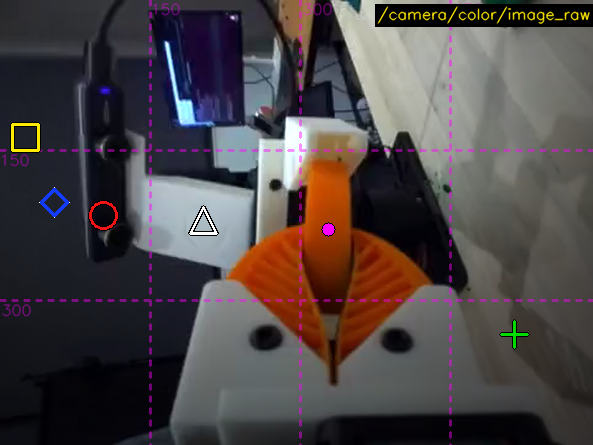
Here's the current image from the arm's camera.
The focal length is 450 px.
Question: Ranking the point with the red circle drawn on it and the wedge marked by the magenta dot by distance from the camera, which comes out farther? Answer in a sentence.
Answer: The point with the red circle drawn on it is further away.

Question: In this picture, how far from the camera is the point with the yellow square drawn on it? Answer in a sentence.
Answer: I'd say 336.1 cm.

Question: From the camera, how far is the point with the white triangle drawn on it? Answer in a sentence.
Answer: It's roughly 31.4 cm from the lens.

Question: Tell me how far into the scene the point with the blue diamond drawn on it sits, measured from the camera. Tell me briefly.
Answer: Around 325.0 cm.

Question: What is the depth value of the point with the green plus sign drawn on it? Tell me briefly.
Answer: About 35.1 cm.

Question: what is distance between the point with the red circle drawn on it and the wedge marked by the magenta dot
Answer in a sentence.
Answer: That's roughly 20.4 cm.

